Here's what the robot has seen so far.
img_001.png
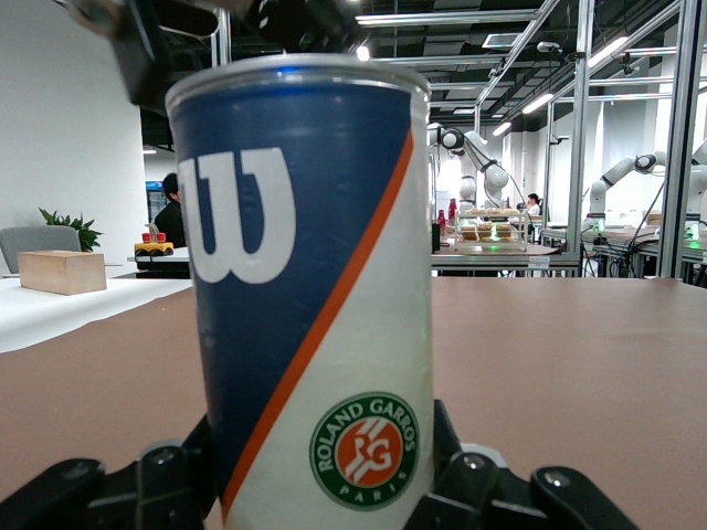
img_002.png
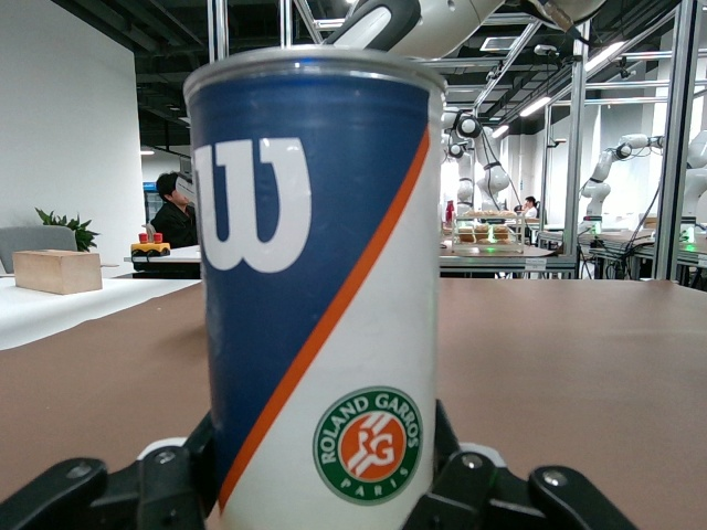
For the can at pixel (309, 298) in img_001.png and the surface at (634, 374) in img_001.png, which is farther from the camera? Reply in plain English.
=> Farther: the surface at (634, 374) in img_001.png
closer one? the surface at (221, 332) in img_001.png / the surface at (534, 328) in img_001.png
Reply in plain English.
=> the surface at (221, 332) in img_001.png
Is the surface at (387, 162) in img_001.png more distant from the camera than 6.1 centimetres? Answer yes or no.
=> Yes
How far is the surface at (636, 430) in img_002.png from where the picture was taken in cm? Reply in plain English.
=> It's about 34.8 centimetres away.
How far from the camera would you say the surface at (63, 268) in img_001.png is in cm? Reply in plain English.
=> 101.6 centimetres.
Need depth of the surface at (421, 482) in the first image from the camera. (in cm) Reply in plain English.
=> Estimated at 11.4 centimetres.
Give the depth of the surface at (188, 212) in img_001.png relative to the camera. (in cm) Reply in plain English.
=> 10.3 centimetres, roughly.
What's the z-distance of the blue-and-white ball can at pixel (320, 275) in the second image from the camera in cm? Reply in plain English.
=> Roughly 9.4 centimetres from the viewpoint.
